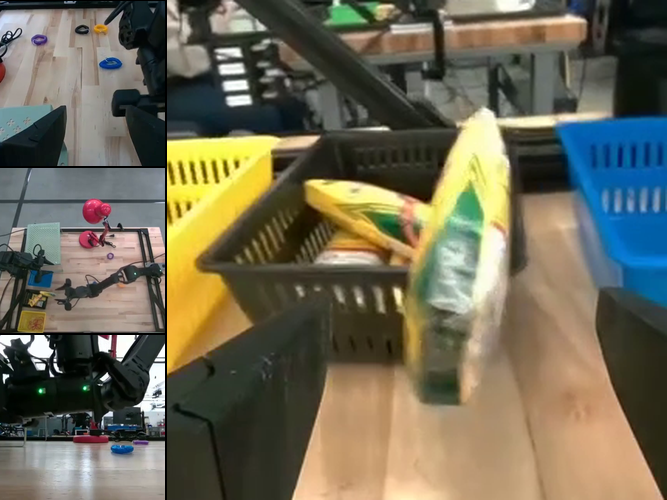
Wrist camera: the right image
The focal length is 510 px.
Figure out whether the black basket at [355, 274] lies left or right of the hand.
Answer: Left.
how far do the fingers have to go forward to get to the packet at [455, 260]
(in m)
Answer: 0.013 metres forward.
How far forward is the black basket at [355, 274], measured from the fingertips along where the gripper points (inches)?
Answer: 2.1 inches from the fingertips.
